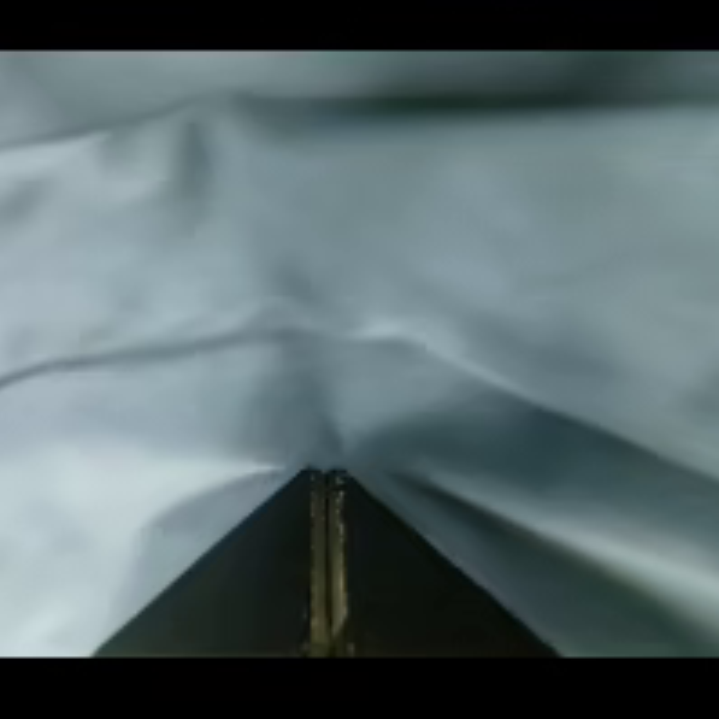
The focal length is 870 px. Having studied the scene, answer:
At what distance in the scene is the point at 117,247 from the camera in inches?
7.50

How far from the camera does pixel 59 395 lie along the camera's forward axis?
19.1cm

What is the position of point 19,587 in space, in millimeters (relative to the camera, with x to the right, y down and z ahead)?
(-78, 52, 198)

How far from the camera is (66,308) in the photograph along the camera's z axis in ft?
0.61

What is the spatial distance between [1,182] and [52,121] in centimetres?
1.6

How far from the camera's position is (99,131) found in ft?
0.59

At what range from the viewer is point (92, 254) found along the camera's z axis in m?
0.19

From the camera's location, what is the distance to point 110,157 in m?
0.18

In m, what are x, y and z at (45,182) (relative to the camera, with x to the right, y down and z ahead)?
(-0.063, -0.036, 0.174)

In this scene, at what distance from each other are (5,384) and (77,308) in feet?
0.07

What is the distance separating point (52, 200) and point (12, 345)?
0.03 m

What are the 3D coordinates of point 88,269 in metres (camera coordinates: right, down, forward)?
(-0.059, -0.020, 0.187)

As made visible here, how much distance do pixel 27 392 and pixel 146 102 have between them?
0.220 feet

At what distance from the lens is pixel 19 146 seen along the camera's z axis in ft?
0.55

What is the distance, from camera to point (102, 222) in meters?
0.19

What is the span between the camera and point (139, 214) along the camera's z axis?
0.19m
